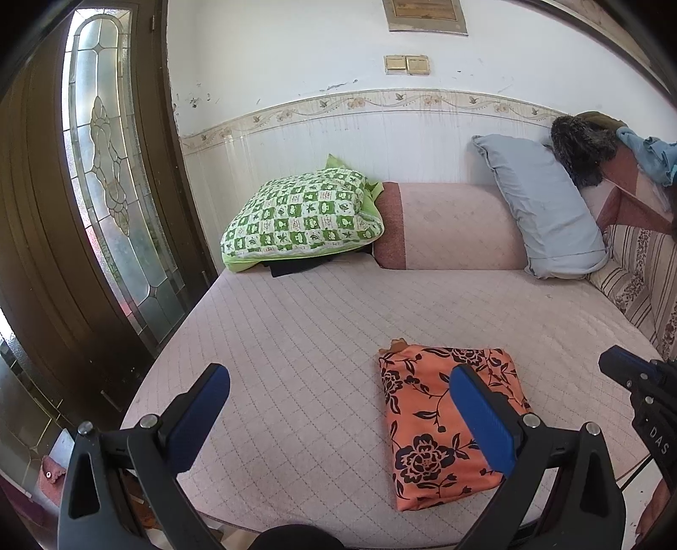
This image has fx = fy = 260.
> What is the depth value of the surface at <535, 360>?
42.2 cm
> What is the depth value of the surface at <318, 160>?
99.0 cm
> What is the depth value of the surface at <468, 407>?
8.7 cm
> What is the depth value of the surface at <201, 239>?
116.4 cm
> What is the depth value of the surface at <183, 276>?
107.0 cm
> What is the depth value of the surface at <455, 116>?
77.6 cm
